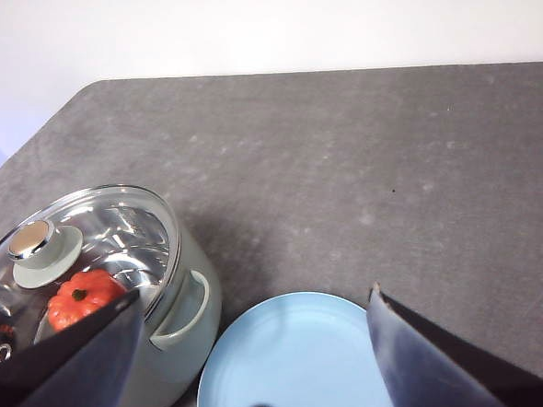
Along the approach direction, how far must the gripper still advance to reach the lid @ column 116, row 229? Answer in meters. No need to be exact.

0.33 m

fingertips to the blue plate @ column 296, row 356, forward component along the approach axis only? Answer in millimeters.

233 mm

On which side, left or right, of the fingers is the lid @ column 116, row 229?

Left

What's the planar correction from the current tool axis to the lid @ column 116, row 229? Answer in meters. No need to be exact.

0.16 m to the left, 0.11 m down

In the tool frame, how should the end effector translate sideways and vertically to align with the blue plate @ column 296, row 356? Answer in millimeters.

43 mm to the right, 214 mm down

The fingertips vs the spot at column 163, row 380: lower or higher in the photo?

Higher

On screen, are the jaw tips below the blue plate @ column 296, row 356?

No

